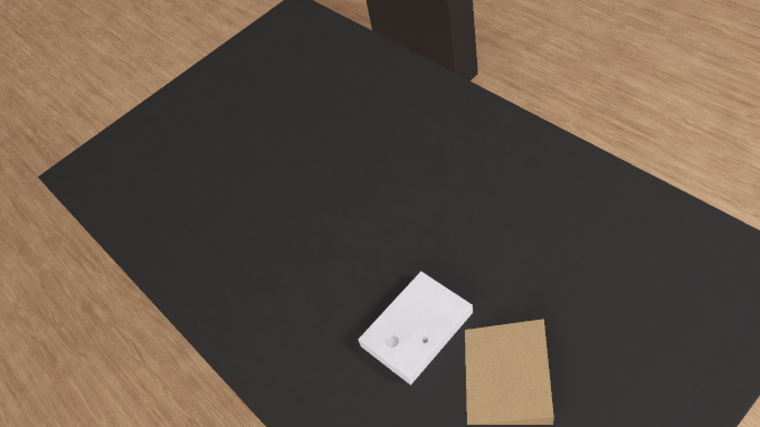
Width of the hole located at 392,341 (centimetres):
1.6
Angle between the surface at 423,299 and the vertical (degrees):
90
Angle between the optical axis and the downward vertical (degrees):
38
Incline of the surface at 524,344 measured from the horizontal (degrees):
14
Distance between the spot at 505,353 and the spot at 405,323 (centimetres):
11.6
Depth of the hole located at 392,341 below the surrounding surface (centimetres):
0.4
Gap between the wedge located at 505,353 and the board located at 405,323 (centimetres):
0.6
